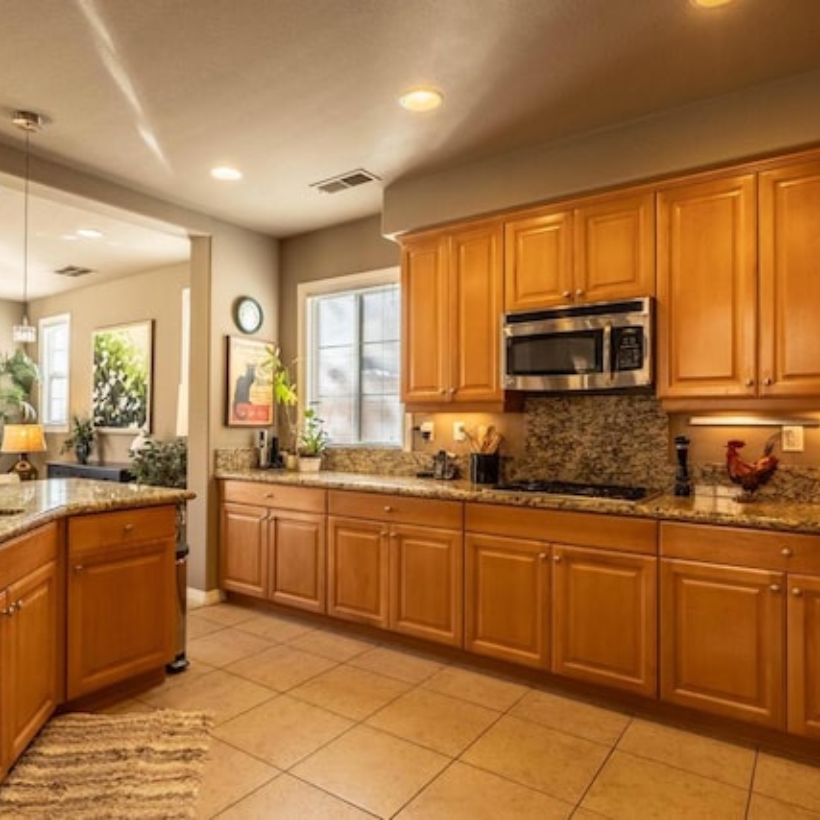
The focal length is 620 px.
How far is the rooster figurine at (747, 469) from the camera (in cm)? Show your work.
Edge pixels: (743, 441), (743, 492)
Real span ≈ 21.8 cm
Span in the image = 492 − 441 = 51 px
Depth = focal length × real span ÷ span in the image = 620 × 21.8 ÷ 51 = 265.0 cm
